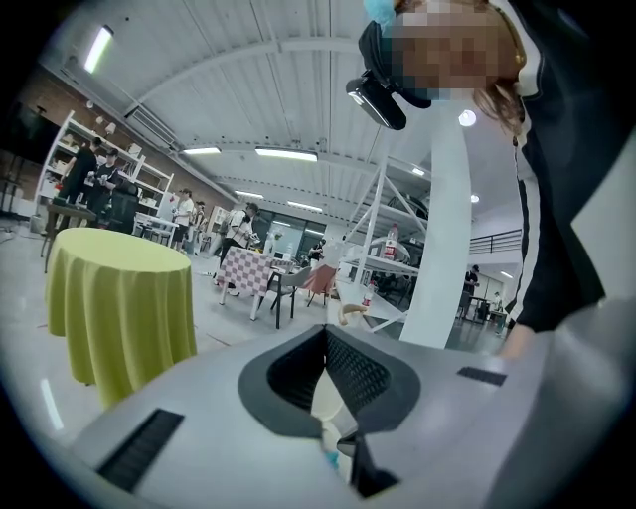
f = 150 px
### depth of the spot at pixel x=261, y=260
It's about 160.8 centimetres away.

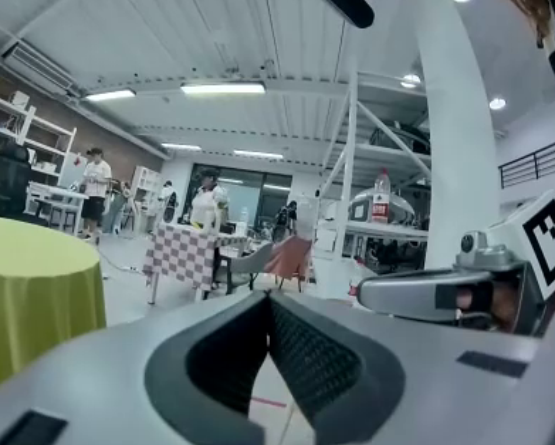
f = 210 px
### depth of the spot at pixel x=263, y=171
It's about 504.3 centimetres away.

